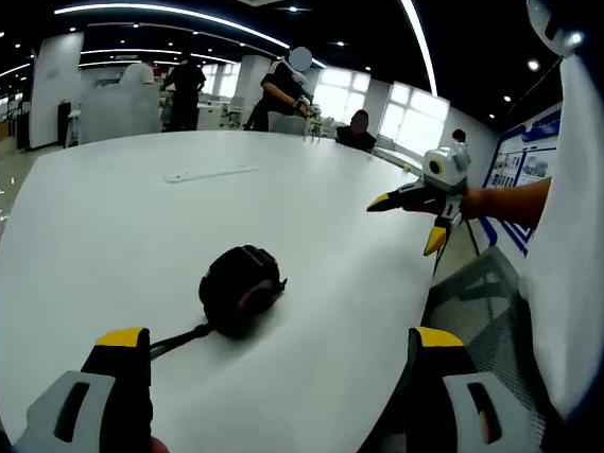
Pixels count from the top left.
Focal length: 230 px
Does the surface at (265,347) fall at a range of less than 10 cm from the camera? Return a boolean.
False
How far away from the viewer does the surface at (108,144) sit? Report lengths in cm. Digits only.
61.0
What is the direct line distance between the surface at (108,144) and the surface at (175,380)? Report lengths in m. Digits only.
0.943
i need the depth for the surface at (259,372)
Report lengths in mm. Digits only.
187
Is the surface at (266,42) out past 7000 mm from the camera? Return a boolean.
False
